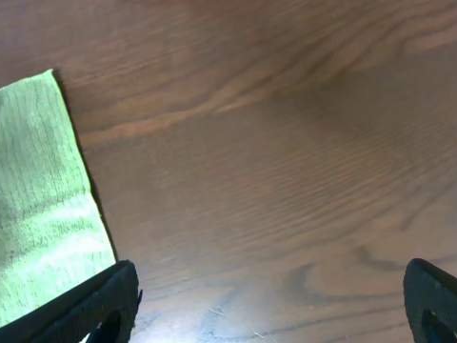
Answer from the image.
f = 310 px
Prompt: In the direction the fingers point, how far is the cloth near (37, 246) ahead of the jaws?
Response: Still 17.8 cm.

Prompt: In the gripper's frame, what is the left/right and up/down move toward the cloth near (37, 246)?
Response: Move the gripper 23.4 cm to the left and 12.9 cm down.

